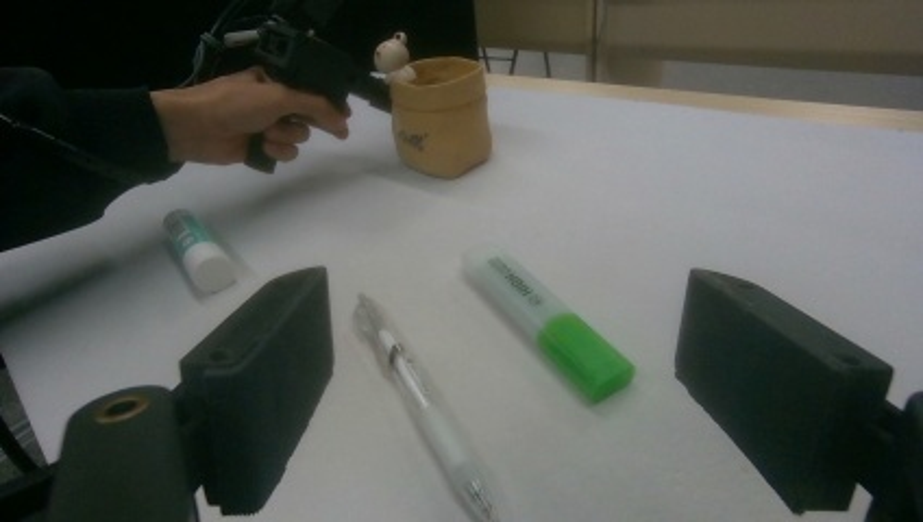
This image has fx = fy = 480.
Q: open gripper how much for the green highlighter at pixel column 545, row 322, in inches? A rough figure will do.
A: 1in
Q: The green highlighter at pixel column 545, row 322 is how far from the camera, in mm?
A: 223mm
